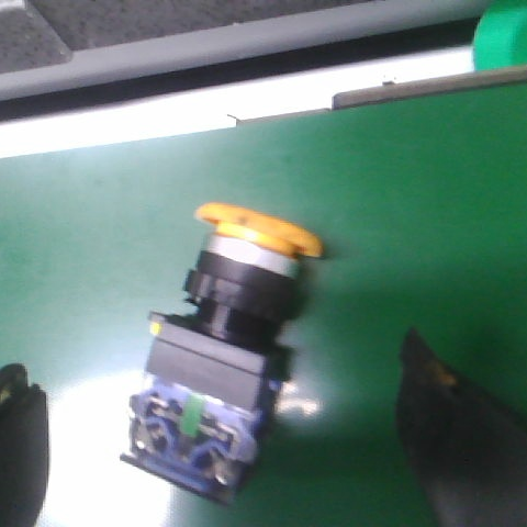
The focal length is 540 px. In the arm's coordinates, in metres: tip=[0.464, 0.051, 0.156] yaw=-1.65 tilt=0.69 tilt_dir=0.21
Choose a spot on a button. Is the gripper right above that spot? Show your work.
Button: at (226, 351)
Where the gripper would land: (237, 401)
Gap right in the image ≈ -0.002 m
Gap up in the image ≈ 0.012 m
Image right, in the arm's axes = (cos(yaw), sin(yaw)) = (cos(-1.65), sin(-1.65)) = (-0.079, -0.997)
Image up, in the arm's axes = (-sin(yaw), cos(yaw)) = (0.997, -0.079)
Move = gap right × image right + gap up × image up = -0.002 × (-0.079, -0.997) + 0.012 × (0.997, -0.079) = (0.012, 0.001) m
New position = tip + move = (0.464, 0.051) + (0.012, 0.001) = (0.476, 0.052) m
Distance to move = √(0.012² + 0.001²) = 0.012 m
Lined up (within 0.02 m)? 0.012 < 0.02, so yes
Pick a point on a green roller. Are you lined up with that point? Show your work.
Green roller: at (517, 33)
Where the gripper would land: (237, 401)
Gap right in the image ≈ 0.101 m
Gap up in the image ≈ 0.133 m
Image right, in the arm's axes = (cos(yaw), sin(yaw)) = (cos(-1.65), sin(-1.65)) = (-0.079, -0.997)
Image up, in the arm's axes = (-sin(yaw), cos(yaw)) = (0.997, -0.079)
Move = gap right × image right + gap up × image up = 0.101 × (-0.079, -0.997) + 0.133 × (0.997, -0.079) = (0.125, -0.111) m
New position = tip + move = (0.464, 0.051) + (0.125, -0.111) = (0.589, -0.060) m
Distance to move = √(0.125² + (-0.111)²) = 0.167 m
Lined up (within 0.02 m)? 0.167 ≥ 0.02, so no
